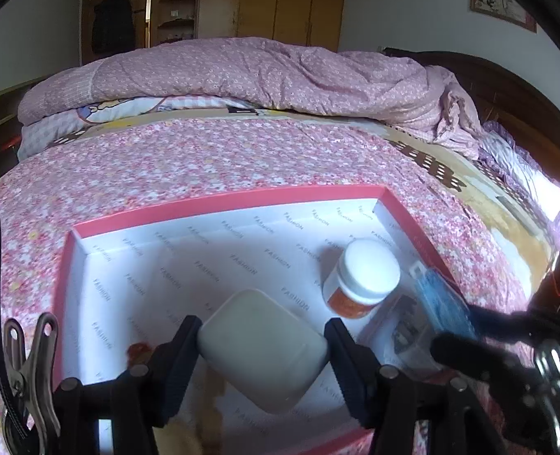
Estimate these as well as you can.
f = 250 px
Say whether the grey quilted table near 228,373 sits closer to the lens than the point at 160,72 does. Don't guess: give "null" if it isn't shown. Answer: null
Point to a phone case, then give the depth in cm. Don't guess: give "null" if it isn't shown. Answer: null
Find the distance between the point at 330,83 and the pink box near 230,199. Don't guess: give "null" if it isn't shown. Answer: About 63.1 cm
